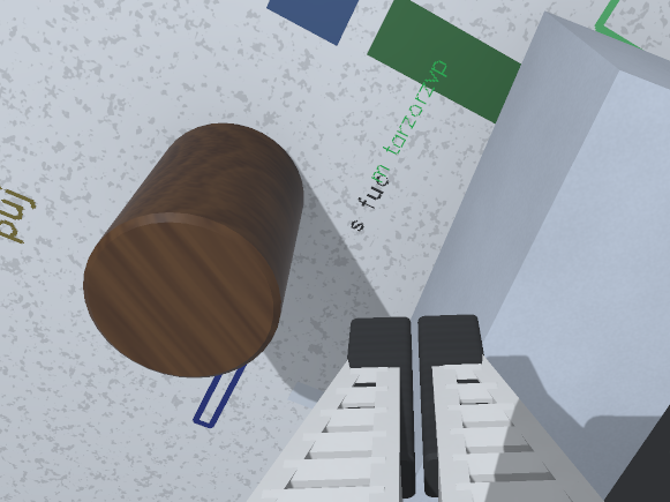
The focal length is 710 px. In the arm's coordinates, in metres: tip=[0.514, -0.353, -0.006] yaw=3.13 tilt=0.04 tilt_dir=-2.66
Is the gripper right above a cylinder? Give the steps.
Cylinder: at (200, 255)
Going straight down, the gripper lands at: (396, 140)
Offset right in the image: about -0.040 m
Offset up in the image: about -0.001 m
Image right, in the arm's axes = (cos(yaw), sin(yaw)) = (cos(3.13), sin(3.13)) = (-1.000, 0.012)
Image up, in the arm's axes = (-sin(yaw), cos(yaw)) = (-0.012, -1.000)
Move = offset right * image right + offset up * image up = -0.040 * (-1.000, 0.012) + (-0.001) * (-0.012, -1.000) = (0.040, 0.001) m
New position = tip + move = (0.514, -0.353) + (0.040, 0.001) = (0.554, -0.352) m
Length of the move = sqrt(0.040^2 + 0.001^2) = 0.040 m
Lined up (within 0.02 m)? 0.040 >= 0.02, so no
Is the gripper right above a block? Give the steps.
Block: at (611, 238)
Going straight down, the gripper lands at: (396, 140)
Offset right in the image: about 0.039 m
Offset up in the image: about -0.001 m
Image right, in the arm's axes = (cos(yaw), sin(yaw)) = (cos(3.13), sin(3.13)) = (-1.000, 0.012)
Image up, in the arm's axes = (-sin(yaw), cos(yaw)) = (-0.012, -1.000)
Move = offset right * image right + offset up * image up = 0.039 * (-1.000, 0.012) + (-0.001) * (-0.012, -1.000) = (-0.039, 0.001) m
New position = tip + move = (0.514, -0.353) + (-0.039, 0.001) = (0.475, -0.352) m
Length of the move = sqrt((-0.039)^2 + 0.001^2) = 0.039 m
Lined up (within 0.02 m)? 0.039 >= 0.02, so no
